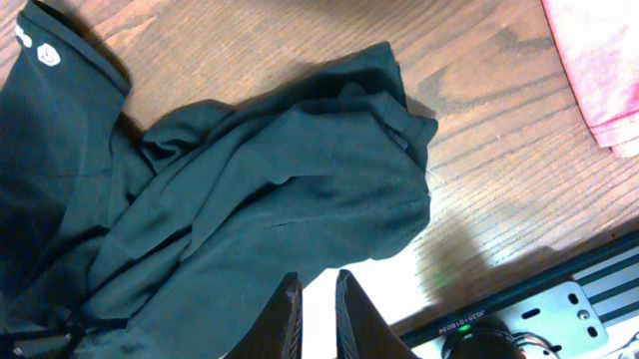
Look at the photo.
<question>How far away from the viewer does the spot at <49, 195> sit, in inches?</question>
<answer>14in</answer>
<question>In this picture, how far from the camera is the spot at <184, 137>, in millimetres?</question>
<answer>313mm</answer>
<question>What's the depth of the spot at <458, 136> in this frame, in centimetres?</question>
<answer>28cm</answer>
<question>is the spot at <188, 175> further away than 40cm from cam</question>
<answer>no</answer>
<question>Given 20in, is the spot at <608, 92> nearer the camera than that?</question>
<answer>yes</answer>
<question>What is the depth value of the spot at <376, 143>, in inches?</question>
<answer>11in</answer>
